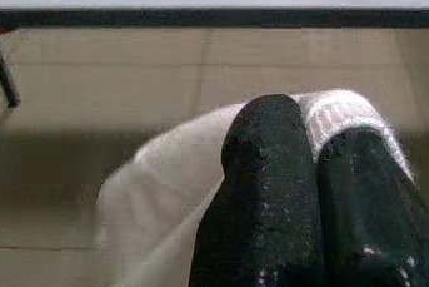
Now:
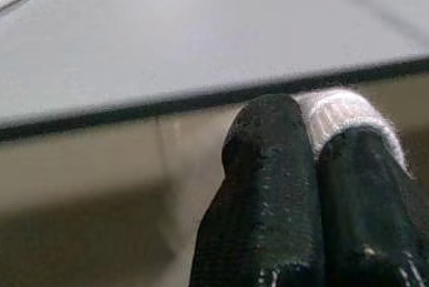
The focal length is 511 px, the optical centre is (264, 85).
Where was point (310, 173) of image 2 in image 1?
on the gripper
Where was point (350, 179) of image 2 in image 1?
on the gripper
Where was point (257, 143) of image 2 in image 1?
on the gripper
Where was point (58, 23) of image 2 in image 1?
out of view
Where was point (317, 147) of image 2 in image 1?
on the gripper
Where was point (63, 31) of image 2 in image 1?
out of view
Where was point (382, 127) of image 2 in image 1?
on the gripper
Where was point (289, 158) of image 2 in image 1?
on the gripper
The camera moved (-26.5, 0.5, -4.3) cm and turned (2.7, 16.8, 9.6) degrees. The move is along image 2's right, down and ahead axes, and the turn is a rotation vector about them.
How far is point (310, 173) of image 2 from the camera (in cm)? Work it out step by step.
Match in image 1: it moves with the camera, so can't triangulate
Depth ≈ 7.1 cm
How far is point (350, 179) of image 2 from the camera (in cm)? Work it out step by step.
Match in image 1: it moves with the camera, so can't triangulate
Depth ≈ 6.9 cm
